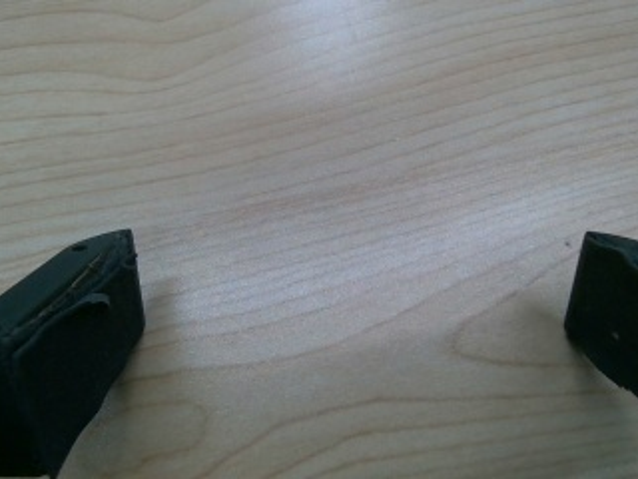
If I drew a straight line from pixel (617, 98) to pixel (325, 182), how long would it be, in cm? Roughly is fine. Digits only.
9
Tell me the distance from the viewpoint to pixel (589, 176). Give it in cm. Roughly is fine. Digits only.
11
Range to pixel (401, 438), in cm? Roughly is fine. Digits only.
9
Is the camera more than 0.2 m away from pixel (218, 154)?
nope
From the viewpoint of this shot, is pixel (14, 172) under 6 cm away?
nope
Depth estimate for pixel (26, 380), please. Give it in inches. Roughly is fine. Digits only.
2
